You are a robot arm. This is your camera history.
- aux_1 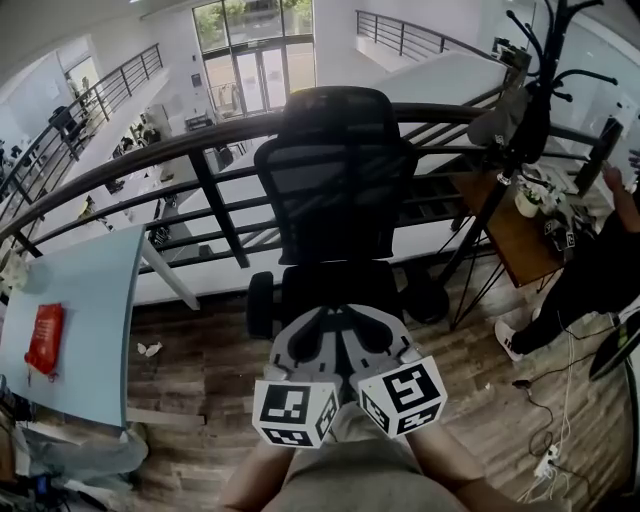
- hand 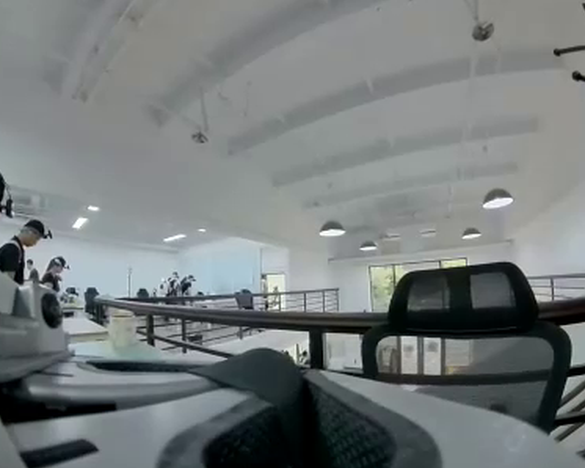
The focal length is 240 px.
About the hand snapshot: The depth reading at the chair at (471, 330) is 1.5ft.
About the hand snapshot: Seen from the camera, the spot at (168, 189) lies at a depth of 14.7ft.
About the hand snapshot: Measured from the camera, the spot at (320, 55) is 7.9ft away.
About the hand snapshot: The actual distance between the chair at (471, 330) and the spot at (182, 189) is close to 16.6ft.
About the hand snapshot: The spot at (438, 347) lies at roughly 1.6ft from the camera.
